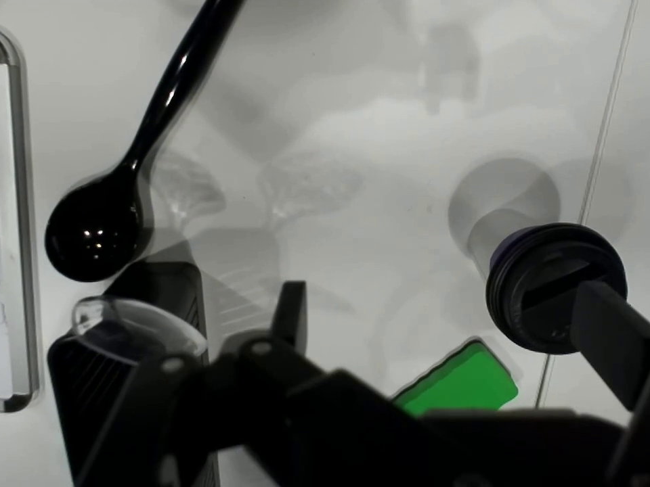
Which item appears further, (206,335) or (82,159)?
(206,335)

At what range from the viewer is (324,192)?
355 millimetres

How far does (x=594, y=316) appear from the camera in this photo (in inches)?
5.62

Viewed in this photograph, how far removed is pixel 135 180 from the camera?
0.34 meters

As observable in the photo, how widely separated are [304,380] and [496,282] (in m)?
0.20

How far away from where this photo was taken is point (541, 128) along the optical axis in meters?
0.34

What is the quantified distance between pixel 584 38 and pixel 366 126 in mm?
156

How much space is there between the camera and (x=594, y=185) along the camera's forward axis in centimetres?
35.8

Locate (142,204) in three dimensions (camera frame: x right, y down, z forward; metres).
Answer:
(-0.129, -0.027, 0.357)

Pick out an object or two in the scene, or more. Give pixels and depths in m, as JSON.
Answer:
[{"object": "lid", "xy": [535, 291], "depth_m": 0.271}]

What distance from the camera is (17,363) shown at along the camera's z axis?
1.275ft

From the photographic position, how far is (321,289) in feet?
1.25

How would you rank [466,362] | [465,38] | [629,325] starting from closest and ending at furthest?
[629,325], [465,38], [466,362]

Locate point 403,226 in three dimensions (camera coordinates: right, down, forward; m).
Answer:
(0.058, -0.013, 0.364)

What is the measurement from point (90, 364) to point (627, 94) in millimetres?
376

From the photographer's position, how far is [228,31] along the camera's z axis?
1.052 ft

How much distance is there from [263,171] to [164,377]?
25.8 cm

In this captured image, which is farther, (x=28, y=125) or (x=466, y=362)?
(x=466, y=362)
